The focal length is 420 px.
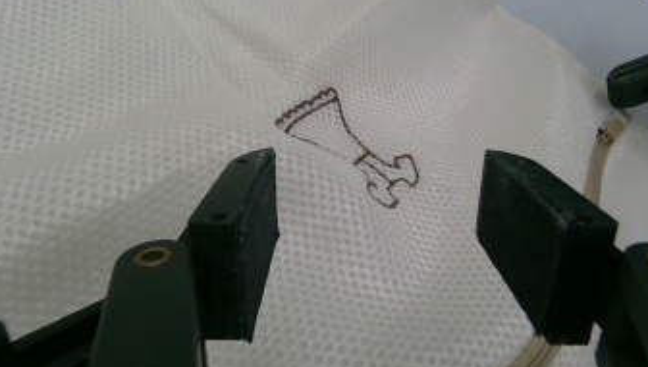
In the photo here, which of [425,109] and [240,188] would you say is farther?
[425,109]

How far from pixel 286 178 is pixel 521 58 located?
21.2 cm

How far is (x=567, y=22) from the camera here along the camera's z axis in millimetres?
337

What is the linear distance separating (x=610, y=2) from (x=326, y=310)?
1.304ft

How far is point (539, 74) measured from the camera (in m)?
0.280

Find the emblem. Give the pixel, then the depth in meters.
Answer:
(350, 143), 0.221 meters

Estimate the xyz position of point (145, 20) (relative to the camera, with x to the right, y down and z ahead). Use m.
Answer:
(-0.092, -0.084, 0.217)

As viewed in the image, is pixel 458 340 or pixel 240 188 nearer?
pixel 240 188

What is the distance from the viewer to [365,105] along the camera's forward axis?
23.6 cm

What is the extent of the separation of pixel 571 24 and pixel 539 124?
14.6cm

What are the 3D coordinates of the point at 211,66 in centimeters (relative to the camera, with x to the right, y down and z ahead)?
(-5.8, -6.0, 21.5)

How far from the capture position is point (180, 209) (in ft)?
0.537

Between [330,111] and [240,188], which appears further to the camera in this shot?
[330,111]

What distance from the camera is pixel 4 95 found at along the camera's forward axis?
181 mm

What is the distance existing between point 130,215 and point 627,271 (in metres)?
0.152

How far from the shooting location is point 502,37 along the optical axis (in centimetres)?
29.9

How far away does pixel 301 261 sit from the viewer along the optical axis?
0.546 ft

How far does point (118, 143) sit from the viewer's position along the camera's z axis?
0.169 metres
